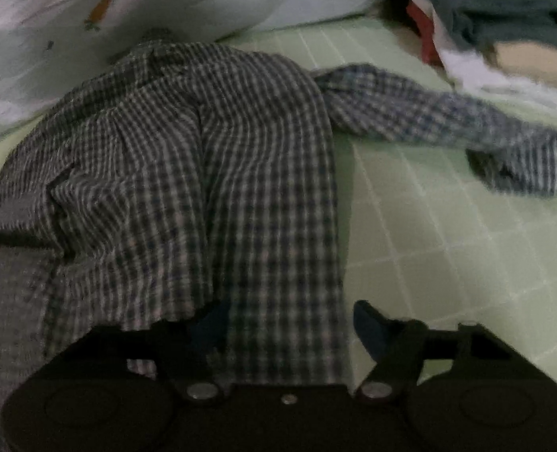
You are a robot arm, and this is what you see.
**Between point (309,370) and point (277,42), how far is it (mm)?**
About 450 mm

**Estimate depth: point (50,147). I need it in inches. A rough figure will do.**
About 11 in

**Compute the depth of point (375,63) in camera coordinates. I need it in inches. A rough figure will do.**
About 13 in

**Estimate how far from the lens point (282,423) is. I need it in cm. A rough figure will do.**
About 5 cm

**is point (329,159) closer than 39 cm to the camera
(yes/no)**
Yes

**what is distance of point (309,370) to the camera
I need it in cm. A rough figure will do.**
About 13 cm

